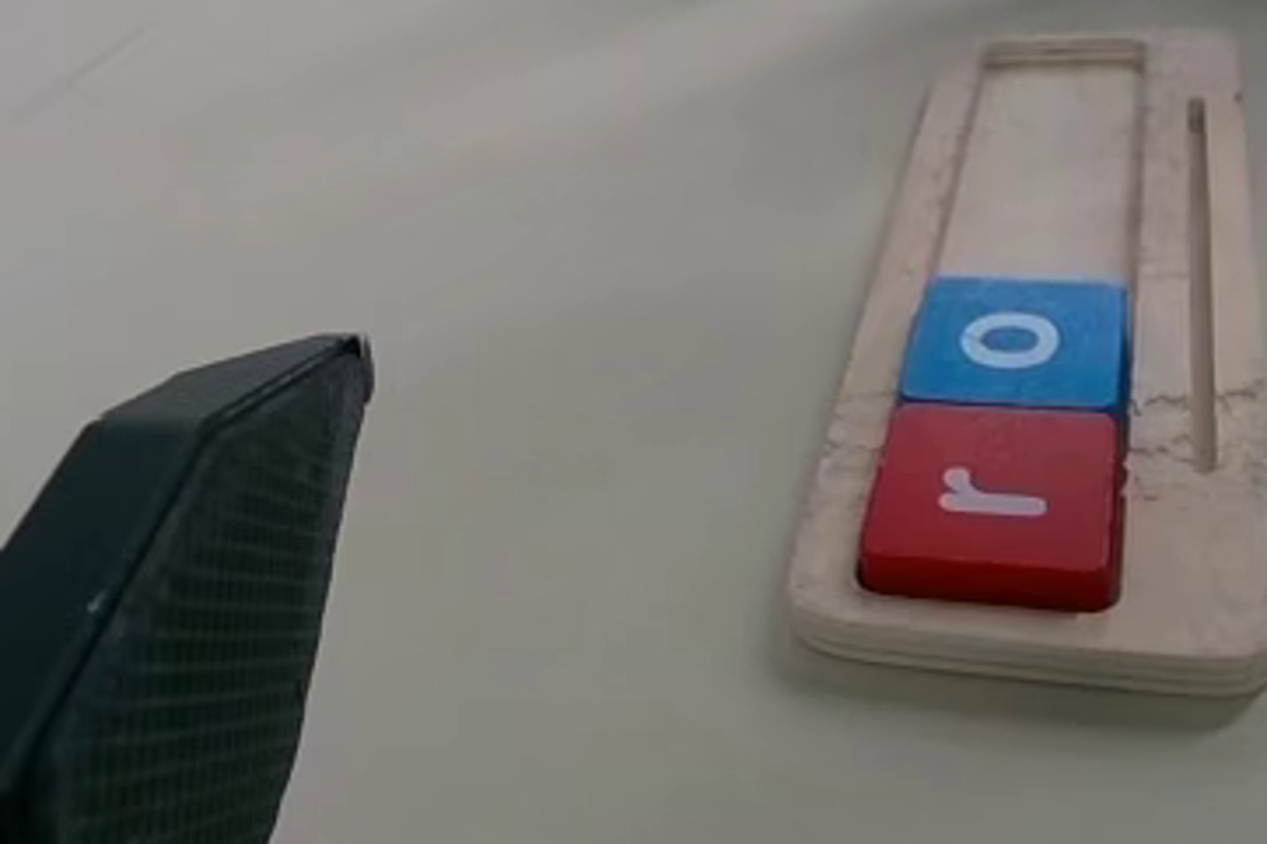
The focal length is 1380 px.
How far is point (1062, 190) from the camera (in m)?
0.249
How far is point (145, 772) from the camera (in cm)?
6.5
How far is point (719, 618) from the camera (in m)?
0.185
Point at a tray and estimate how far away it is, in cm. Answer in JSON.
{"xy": [1233, 513], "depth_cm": 17.5}
